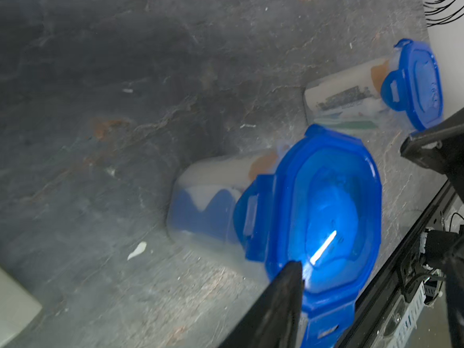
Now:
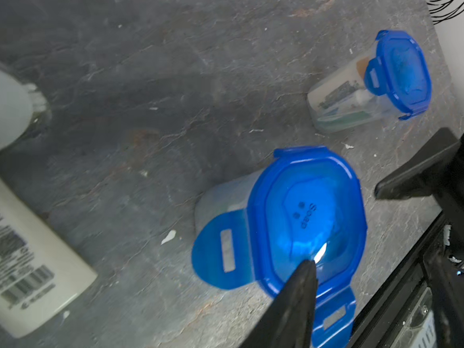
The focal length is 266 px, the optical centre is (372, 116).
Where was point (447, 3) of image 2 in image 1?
[442, 8]
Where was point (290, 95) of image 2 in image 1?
[287, 88]
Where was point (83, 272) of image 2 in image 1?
[23, 304]
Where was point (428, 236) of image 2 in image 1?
[406, 243]
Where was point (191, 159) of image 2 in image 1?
[171, 156]
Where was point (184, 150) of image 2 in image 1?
[163, 145]
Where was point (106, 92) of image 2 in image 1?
[66, 65]
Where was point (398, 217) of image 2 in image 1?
hidden
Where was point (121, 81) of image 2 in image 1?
[87, 51]
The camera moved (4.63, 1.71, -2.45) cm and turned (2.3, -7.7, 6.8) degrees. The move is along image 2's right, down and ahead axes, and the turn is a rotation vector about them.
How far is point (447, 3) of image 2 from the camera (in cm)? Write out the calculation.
In image 1: (442, 8)
Lens distortion: small, but non-square pixels can throw off triangulation
Depth by eye ≈ 70.8 cm
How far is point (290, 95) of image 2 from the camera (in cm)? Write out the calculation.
In image 1: (287, 88)
Lens distortion: small
Without the rotation = (287, 88) rotated by (-2.3, 7.7, -6.8) degrees = (323, 107)
Shift in x = 323 - 290 = 33 px
Pixels from centre = 323 - 372 = -49 px
Depth = (focal length × move right - pixels from centre × move ahead) / shift = (266 × 4.63 - (-49) × (-2.45)) / 33 = (1231.58 - 120.05) / 33 = 1111.53 / 33 = 33.7 cm
